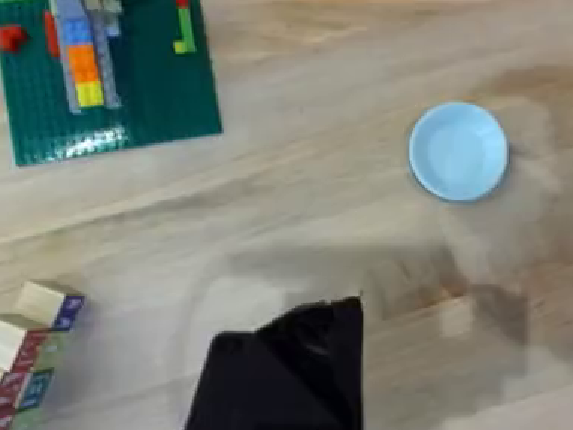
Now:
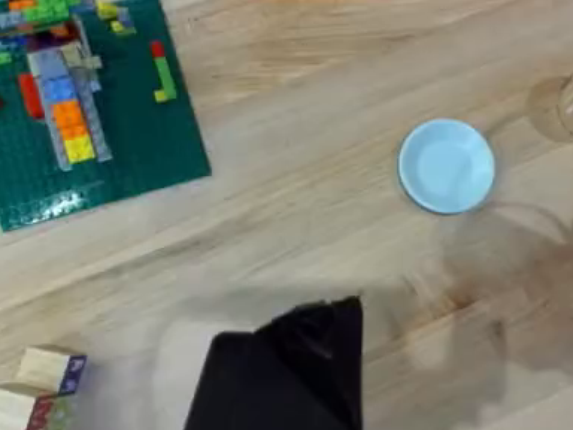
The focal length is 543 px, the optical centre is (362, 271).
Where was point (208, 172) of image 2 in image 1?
[218, 130]
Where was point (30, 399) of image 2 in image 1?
[21, 331]
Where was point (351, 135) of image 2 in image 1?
[367, 108]
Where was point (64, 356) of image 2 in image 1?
[61, 294]
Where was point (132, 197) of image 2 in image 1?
[142, 147]
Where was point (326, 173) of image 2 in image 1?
[336, 145]
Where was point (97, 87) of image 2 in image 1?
[116, 32]
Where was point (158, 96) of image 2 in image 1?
[178, 47]
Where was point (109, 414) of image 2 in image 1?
[99, 354]
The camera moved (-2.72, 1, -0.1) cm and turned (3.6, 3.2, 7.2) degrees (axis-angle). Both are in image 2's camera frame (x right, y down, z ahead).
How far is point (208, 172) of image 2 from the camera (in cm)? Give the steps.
In image 1: (218, 130)
Lens distortion: small
Without the rotation = (218, 130) rotated by (-3.6, -3.2, -7.2) degrees = (173, 185)
Shift in x = 173 − 208 = -35 px
Pixels from centre = 173 − 362 = -189 px
Depth = (focal length × move right − pixels from centre × move ahead) / shift = (543 × (-2.72) − (-189) × (-0.1)) / (-35) = (-1476.96 − 18.9) / (-35) = -1495.86 / (-35) = 42.7 cm
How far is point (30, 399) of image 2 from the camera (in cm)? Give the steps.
In image 1: (21, 331)
Lens distortion: small
Without the rotation = (21, 331) rotated by (-3.6, -3.2, -7.2) degrees = (-14, 415)
Shift in x = -14 − 30 = -44 px
Pixels from centre = -14 − 362 = -376 px
Depth = (focal length × move right − pixels from centre × move ahead) / shift = (543 × (-2.72) − (-376) × (-0.1)) / (-44) = (-1476.96 − 37.6) / (-44) = -1514.56 / (-44) = 34.4 cm
